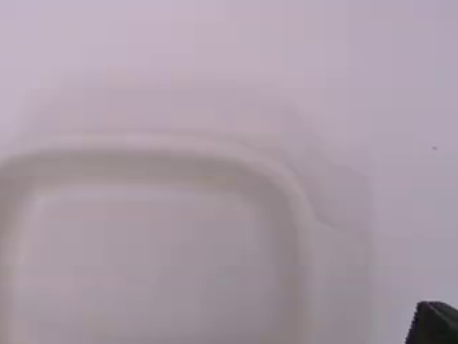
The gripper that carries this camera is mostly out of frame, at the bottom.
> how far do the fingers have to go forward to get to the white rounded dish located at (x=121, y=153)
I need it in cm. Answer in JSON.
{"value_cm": 19.2}
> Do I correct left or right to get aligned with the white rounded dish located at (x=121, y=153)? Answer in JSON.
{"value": "left"}
